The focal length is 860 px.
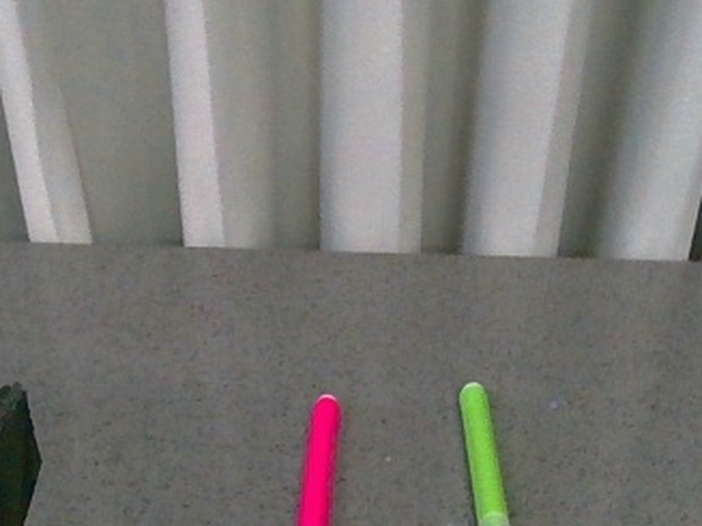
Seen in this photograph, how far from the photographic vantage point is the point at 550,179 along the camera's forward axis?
2.042 feet

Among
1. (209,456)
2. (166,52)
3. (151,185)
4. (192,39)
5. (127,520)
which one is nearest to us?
(127,520)

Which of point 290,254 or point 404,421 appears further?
point 290,254

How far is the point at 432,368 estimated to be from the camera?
0.537 metres

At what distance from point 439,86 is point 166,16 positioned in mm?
198

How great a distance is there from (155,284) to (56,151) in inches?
4.83

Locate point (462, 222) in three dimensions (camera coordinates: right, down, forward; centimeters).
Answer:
(8.8, -3.3, 68.6)

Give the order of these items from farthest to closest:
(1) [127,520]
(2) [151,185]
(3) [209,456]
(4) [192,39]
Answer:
1. (2) [151,185]
2. (4) [192,39]
3. (3) [209,456]
4. (1) [127,520]

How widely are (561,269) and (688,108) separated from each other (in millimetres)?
143

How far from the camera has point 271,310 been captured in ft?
1.927

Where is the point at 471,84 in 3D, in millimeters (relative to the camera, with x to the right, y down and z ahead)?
(87, -130, 623)

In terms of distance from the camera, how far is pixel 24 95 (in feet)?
1.904

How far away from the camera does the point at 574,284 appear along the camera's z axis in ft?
2.052

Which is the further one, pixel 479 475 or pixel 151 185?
pixel 151 185

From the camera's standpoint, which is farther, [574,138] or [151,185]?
[151,185]

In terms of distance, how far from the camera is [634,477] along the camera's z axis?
461 mm

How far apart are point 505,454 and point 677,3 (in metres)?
0.312

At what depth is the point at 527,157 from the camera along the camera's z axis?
611 millimetres

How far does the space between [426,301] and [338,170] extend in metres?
0.118

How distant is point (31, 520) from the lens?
42.6 cm

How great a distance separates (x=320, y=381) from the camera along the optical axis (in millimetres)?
524

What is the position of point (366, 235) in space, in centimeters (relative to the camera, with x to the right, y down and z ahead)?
(1.1, -2.2, 65.7)

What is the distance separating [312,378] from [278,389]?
0.023 metres
